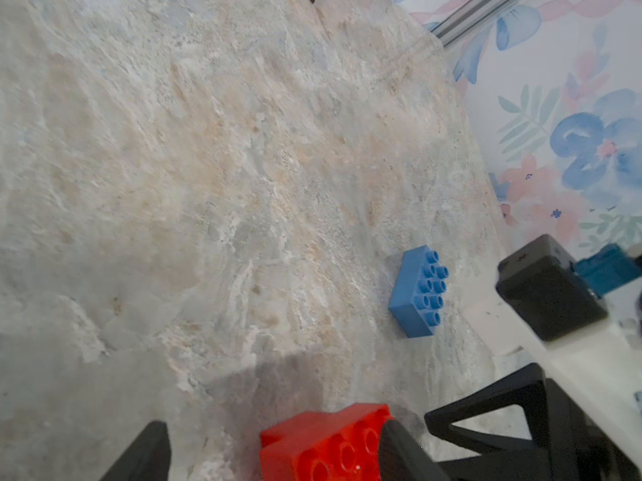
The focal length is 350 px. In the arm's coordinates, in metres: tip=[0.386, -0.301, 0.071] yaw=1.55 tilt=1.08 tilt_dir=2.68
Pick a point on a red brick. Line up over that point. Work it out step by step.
Red brick: pixel (329, 468)
Where the gripper would land: (183, 427)
Error right in the image ≈ 0.041 m
Error up in the image ≈ -0.013 m
Image right, in the arm's axes = (cos(yaw), sin(yaw)) = (cos(1.55), sin(1.55)) = (0.021, 1.000)
Image up, in the arm's axes = (-sin(yaw), cos(yaw)) = (-1.000, 0.021)
Move = error right × image right + error up × image up = 0.041 × (0.021, 1.000) + (-0.013) × (-1.000, 0.021) = (0.014, 0.041) m
New position = tip + move = (0.386, -0.301) + (0.014, 0.041) = (0.400, -0.260) m
Distance to move = √(0.014² + 0.041²) = 0.043 m
Lined up before the move (within 0.02 m)? 0.043 ≥ 0.02, so no
